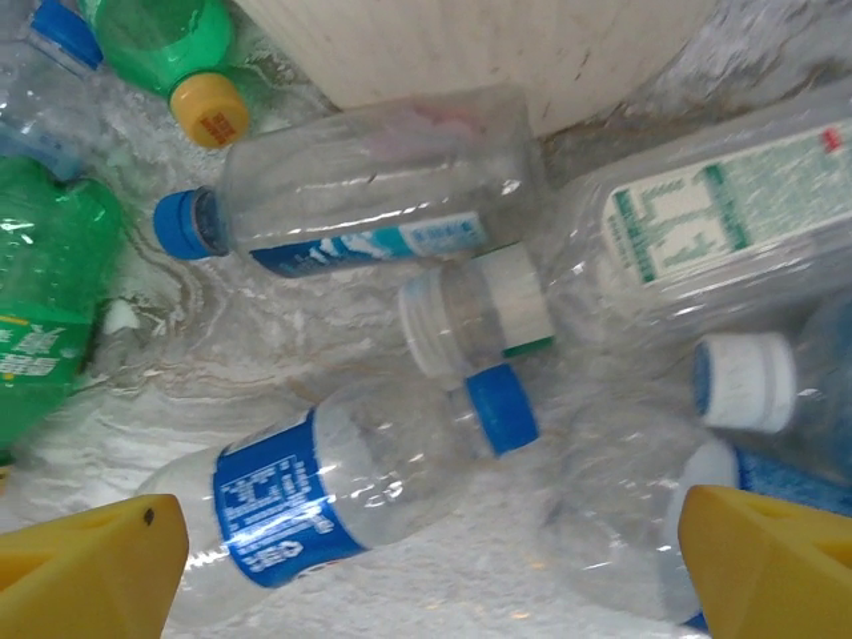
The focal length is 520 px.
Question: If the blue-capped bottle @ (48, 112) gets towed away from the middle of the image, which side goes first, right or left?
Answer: left

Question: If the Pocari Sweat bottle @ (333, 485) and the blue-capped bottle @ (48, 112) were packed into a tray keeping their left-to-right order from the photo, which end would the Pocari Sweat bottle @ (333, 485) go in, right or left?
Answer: right

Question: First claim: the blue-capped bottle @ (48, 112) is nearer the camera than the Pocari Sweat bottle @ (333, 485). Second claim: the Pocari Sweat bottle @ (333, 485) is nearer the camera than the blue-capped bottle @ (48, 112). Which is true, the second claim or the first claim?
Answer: the second claim

